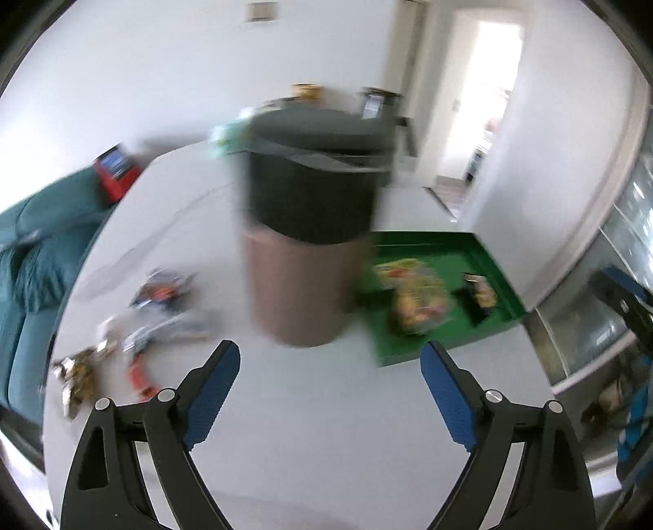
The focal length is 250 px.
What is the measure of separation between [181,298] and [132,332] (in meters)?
0.094

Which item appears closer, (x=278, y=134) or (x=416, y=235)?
(x=278, y=134)

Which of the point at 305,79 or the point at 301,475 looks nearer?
the point at 301,475

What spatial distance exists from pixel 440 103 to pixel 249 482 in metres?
2.554

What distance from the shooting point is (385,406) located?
0.251 meters

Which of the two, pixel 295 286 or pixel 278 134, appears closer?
pixel 278 134

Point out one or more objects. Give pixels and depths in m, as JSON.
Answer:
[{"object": "dried-fruit bag", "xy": [416, 297], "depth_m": 0.282}, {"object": "tall brown canister", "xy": [302, 281], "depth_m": 0.216}, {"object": "dark butter-cookie packet", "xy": [482, 295], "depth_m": 0.354}, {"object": "green tray", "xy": [482, 253], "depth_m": 0.447}]

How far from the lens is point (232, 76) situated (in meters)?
0.620

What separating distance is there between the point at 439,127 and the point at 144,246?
8.024 feet

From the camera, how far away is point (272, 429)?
0.221 meters

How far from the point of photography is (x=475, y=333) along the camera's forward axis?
0.975 ft

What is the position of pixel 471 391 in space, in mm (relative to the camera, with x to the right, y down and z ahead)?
(50, 41, 71)

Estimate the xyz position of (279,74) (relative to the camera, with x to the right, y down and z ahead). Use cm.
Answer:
(-17.4, -70.5, 65.6)

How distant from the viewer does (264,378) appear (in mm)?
259

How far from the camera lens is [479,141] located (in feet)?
7.078

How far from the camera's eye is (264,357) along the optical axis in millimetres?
276

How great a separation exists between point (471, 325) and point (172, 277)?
0.443 metres

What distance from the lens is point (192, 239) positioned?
0.391 m
